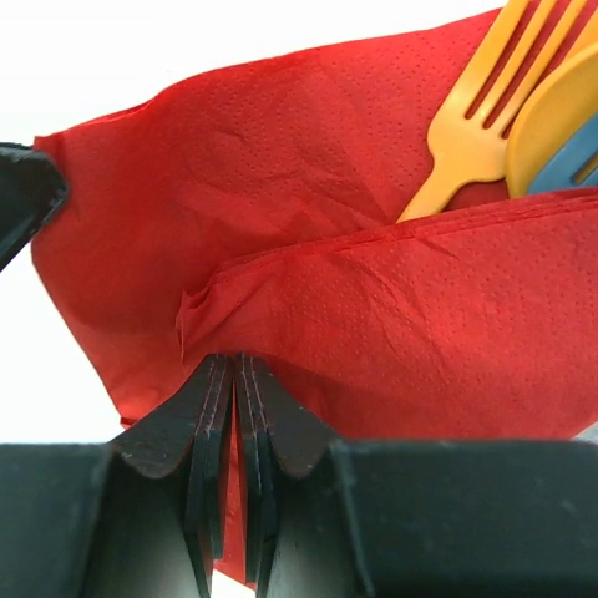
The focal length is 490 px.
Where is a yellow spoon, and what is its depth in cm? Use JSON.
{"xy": [581, 86], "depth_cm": 9.6}
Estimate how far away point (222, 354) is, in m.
0.142
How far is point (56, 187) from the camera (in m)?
0.116
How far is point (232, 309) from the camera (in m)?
0.143
